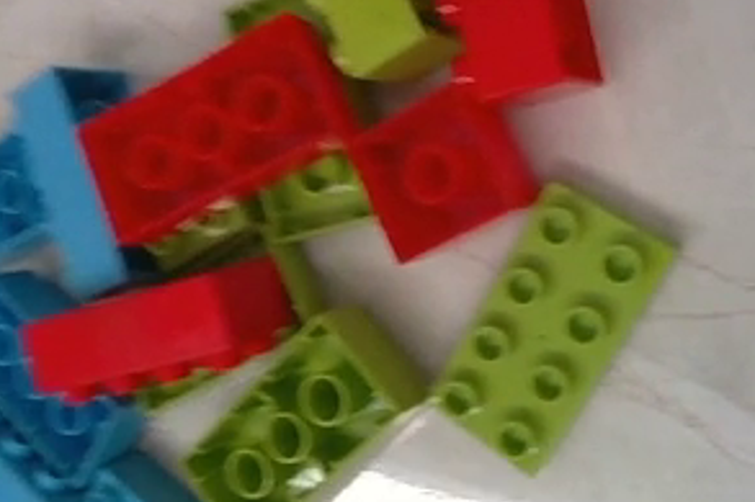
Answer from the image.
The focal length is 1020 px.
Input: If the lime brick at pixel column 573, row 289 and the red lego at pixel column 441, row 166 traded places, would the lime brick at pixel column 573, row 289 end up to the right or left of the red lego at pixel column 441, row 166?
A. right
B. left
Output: B
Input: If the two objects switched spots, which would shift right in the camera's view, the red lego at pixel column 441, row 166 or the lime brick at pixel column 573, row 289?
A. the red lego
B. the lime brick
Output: A
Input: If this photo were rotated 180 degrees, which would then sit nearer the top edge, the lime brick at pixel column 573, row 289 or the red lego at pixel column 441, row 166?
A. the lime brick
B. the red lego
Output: A
